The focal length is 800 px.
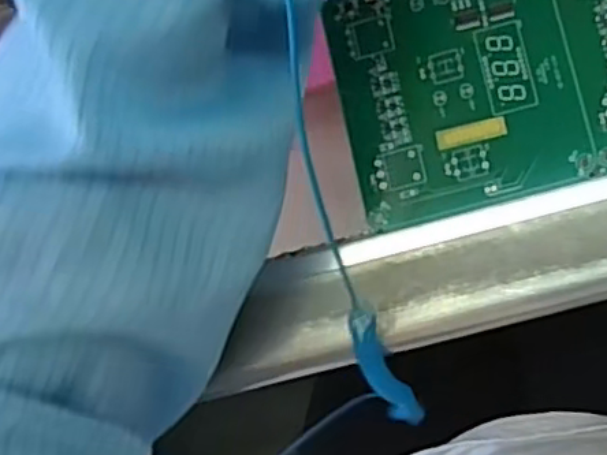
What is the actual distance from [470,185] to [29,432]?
18.1cm

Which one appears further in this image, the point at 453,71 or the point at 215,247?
the point at 453,71

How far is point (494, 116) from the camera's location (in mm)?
336

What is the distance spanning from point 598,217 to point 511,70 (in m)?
0.077

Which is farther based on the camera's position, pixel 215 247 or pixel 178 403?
pixel 178 403

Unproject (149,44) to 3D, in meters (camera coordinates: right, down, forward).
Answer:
(-0.043, -0.055, 0.258)

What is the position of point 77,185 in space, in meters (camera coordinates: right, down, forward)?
(-0.065, -0.013, 0.270)

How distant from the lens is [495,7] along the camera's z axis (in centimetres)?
34.2

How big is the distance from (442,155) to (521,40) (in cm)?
6.2

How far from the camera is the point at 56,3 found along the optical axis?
249 mm

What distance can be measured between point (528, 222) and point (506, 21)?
92 millimetres

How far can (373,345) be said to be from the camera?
0.329m

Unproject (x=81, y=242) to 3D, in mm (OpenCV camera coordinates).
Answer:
(-64, 4, 273)

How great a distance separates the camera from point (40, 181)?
26.9 cm

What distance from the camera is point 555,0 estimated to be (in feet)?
1.091

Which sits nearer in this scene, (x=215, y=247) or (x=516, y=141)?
(x=215, y=247)

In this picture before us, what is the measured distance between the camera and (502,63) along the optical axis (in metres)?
0.338

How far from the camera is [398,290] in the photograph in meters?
0.331

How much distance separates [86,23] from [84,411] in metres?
0.130

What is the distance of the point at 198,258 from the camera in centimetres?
29.2

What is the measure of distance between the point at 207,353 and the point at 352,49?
0.471 ft
